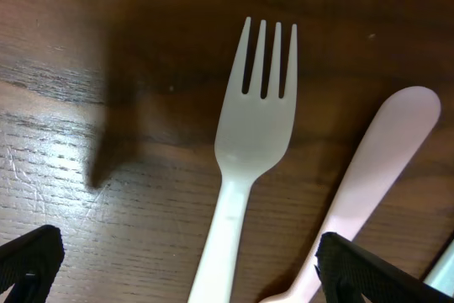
| Wrist camera up/down from the gripper's centerline toward the utensil at x=405, y=118 | Up. |
| the utensil at x=405, y=118 offset from the gripper tips along pointing direction | 0.021 m. |
| forward distance from fingertips along the approach axis to the fork at x=254, y=130 | 0.015 m. |
| TCP line-up move for the fork at x=254, y=130 | Right: 0.023 m, then up: 0.039 m. |
| sideways move to the utensil at x=405, y=118 | Right: 0.078 m. |
